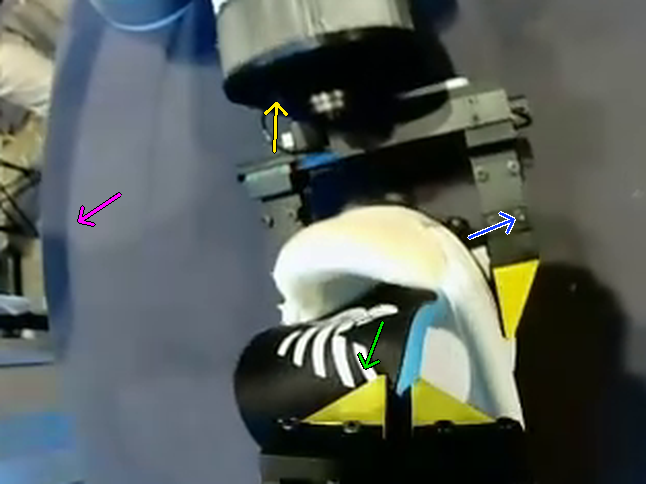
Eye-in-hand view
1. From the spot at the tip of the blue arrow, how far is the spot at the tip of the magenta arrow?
39.8cm
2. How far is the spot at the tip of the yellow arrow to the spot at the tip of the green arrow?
9.0cm
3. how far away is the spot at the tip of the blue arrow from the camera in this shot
16.5cm
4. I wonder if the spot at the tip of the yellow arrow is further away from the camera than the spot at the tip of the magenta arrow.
no
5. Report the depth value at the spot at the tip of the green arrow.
11.2cm
